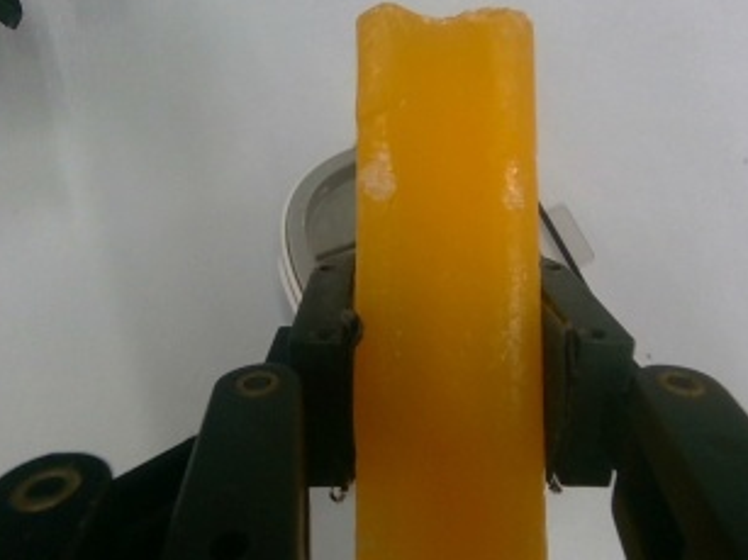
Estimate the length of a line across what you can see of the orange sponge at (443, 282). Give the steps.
Actual size ≈ 2.9 cm
Edges: (354, 282), (539, 282)
Size in the image = 539 - 354 = 185 px
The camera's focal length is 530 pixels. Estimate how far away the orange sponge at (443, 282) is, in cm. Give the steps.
Depth = focal length * actual size / size in the image = 530 * 2.9 / 185 = 8.3 cm
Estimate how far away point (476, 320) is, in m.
0.08
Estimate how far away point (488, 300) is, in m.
0.08
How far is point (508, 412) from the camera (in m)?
0.08
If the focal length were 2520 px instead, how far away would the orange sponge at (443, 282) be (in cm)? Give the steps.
Depth = focal length * actual size / size in the image = 2520 * 2.9 / 185 = 39.5 cm
